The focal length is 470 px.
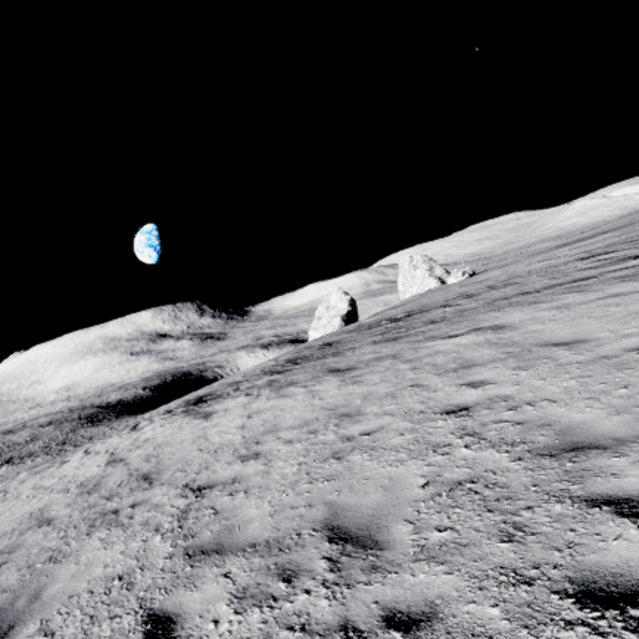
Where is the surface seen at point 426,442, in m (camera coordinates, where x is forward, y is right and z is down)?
(6.53, 1.40, 1.66)

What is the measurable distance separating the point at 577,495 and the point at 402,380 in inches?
219

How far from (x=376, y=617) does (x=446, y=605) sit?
20.7 inches

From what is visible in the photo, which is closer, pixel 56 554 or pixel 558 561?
pixel 558 561

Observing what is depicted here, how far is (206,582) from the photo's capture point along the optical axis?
4783mm

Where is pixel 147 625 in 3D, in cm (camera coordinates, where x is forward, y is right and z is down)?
(436, -162, 285)

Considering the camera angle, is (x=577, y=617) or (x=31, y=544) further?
(x=31, y=544)

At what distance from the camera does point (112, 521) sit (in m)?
7.42

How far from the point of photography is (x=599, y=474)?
15.0 feet

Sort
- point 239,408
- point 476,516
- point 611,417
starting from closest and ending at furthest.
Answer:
point 476,516, point 611,417, point 239,408

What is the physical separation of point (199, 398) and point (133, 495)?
38.0 ft

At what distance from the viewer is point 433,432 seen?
22.2 ft

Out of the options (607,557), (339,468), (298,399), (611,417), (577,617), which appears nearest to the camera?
(577,617)

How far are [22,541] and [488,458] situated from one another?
25.7ft

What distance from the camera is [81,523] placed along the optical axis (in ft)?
25.9

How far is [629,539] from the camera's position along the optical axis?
3.65 metres

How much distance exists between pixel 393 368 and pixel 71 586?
298 inches

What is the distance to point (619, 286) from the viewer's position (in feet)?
38.3

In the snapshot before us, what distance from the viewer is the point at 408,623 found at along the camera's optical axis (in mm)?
3469

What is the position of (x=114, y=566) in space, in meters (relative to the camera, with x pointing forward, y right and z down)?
(5.79, -2.59, 3.08)

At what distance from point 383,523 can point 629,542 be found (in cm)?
206

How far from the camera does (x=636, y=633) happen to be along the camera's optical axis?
290cm

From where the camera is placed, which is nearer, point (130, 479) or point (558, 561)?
point (558, 561)
